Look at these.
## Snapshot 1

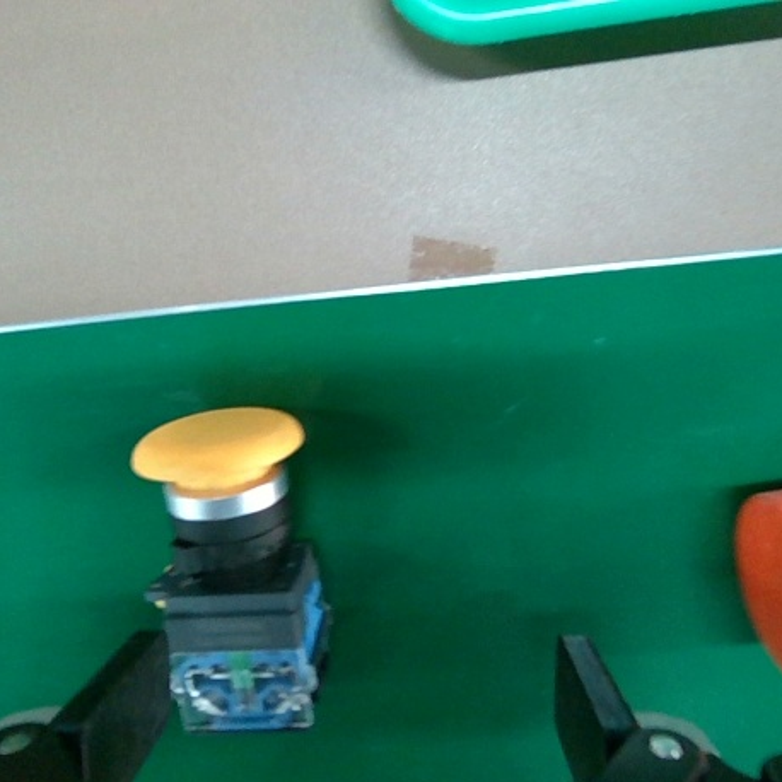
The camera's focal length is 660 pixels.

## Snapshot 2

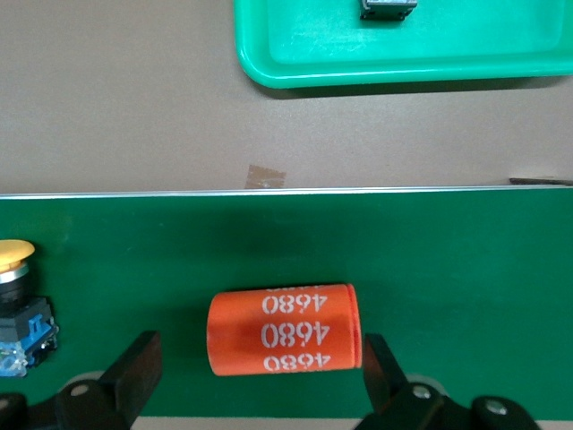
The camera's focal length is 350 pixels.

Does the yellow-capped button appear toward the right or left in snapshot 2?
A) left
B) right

A

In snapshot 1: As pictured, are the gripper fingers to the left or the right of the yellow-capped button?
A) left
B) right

B

